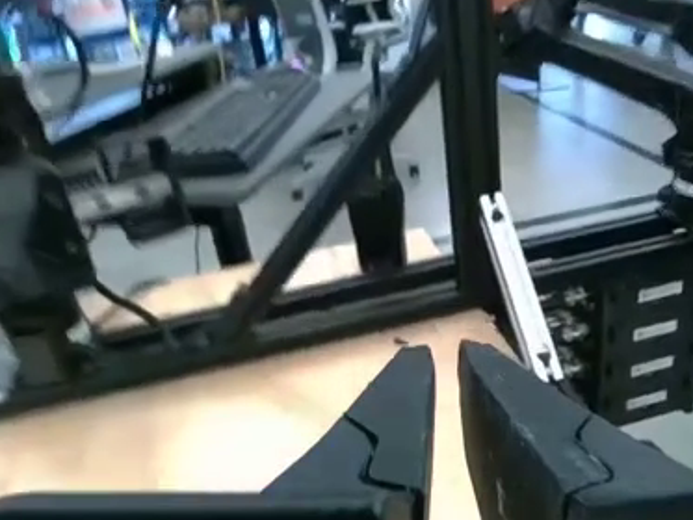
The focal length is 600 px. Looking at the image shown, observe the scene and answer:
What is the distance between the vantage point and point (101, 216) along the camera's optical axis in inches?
12.20

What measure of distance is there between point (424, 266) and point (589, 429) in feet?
1.639

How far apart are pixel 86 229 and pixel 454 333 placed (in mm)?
300

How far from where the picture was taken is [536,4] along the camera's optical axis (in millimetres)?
602

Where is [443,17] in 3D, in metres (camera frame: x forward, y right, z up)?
(0.417, 0.068, 0.170)

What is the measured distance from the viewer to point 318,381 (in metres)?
0.470

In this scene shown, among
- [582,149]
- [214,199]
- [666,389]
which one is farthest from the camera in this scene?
[582,149]

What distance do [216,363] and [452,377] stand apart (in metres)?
0.194

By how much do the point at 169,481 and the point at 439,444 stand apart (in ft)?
0.585

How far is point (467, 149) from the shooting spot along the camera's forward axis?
1.503 ft

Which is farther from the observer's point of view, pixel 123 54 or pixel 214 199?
pixel 123 54

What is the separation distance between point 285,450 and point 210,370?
123 mm

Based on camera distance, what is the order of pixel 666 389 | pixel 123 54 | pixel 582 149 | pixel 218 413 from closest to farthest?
pixel 218 413 → pixel 666 389 → pixel 123 54 → pixel 582 149

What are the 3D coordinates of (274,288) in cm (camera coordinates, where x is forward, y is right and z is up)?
(49.0, -5.7, -2.3)

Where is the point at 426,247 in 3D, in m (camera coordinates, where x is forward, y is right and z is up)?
(0.624, 0.084, 0.013)

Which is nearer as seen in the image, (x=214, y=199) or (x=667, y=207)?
(x=667, y=207)

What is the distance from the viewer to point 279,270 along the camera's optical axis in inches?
19.18

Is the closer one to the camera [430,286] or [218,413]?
[218,413]

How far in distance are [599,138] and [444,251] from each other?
3.053 metres

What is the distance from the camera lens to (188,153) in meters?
0.733

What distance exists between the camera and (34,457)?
0.444 meters

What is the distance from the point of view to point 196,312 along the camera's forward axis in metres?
0.550

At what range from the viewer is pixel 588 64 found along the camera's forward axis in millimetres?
573
